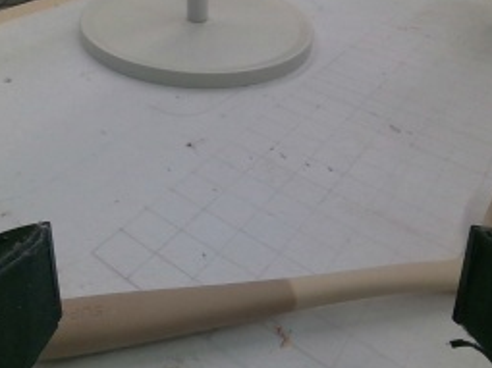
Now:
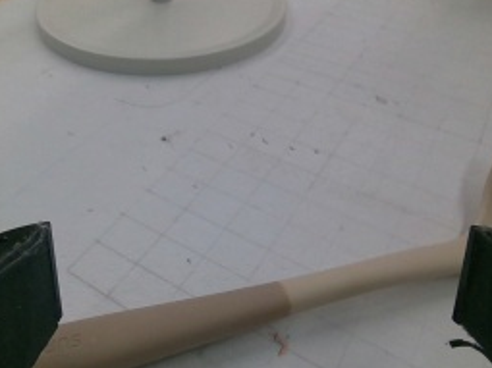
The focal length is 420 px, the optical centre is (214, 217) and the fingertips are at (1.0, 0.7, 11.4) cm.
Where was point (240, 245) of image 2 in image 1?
[252, 246]
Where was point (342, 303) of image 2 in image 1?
[343, 306]
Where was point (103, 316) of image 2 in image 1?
[121, 294]
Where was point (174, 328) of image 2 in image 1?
[187, 310]
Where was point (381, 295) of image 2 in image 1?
[380, 303]
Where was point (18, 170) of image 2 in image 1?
[53, 160]
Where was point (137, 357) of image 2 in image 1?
[151, 333]
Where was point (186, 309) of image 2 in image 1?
[197, 295]
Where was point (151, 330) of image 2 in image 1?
[166, 310]
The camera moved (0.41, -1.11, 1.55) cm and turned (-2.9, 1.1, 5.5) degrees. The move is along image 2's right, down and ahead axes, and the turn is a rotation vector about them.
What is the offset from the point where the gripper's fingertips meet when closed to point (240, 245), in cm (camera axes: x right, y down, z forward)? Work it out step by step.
Same point in image 1: (252, 246)
Lens distortion: small
Corrected for the turn = (252, 246) rotated by (2.9, -1.1, -5.5) degrees = (245, 221)
Shift in y = 221 - 245 = -24 px
Pixels from centre = 221 - 217 = 4 px
Depth = (focal length * move down - pixels from centre * move ahead) / shift = (420 * (-1.11) - 4 * 1.55) / (-24) = (-466.2 - 6.2) / (-24) = -472.4 / (-24) = 19.7 cm
Right of the camera = (x - centre x) * depth / focal length = (240 - 214) * 19.7 / 420 = 1.2 cm
Down from the camera = (y - centre y) * depth / focal length = (245 - 217) * 19.7 / 420 = 1.3 cm
Offset = (right, down, depth) - fingertips = (1.2, 1.3, 19.7) - (1.0, 0.7, 11.4) = (0.2, 0.6, 8.3) cm
Is that point where the fingertips would close? no
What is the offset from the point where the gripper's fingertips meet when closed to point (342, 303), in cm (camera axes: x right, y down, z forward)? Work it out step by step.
Same point in image 1: (343, 306)
Lens distortion: small
Corrected for the turn = (343, 306) rotated by (2.9, -1.1, -5.5) degrees = (340, 271)
Shift in y = 271 - 303 = -32 px
Pixels from centre = 271 - 217 = 54 px
Depth = (focal length * move down - pixels from centre * move ahead) / shift = (420 * (-1.11) - 54 * 1.55) / (-32) = (-466.2 - 83.7) / (-32) = -549.9 / (-32) = 17.2 cm
Right of the camera = (x - centre x) * depth / focal length = (342 - 214) * 17.2 / 420 = 5.2 cm
Down from the camera = (y - centre y) * depth / focal length = (303 - 217) * 17.2 / 420 = 3.5 cm
Offset = (right, down, depth) - fingertips = (5.2, 3.5, 17.2) - (1.0, 0.7, 11.4) = (4.2, 2.8, 5.8) cm
Is that point where the fingertips would close? no
